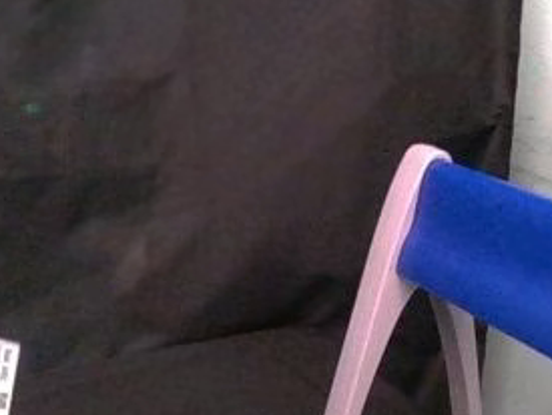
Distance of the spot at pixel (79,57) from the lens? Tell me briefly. Looks like 69 cm.
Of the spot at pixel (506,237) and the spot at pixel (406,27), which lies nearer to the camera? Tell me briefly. The spot at pixel (506,237).
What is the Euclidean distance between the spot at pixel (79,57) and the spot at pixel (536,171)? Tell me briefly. Approximately 54 cm.
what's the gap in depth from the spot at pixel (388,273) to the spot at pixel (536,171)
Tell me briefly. Around 48 cm, I think.
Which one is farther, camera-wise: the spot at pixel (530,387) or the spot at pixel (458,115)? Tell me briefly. The spot at pixel (530,387) is more distant.
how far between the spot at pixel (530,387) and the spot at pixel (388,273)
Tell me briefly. Around 62 cm, point to point.
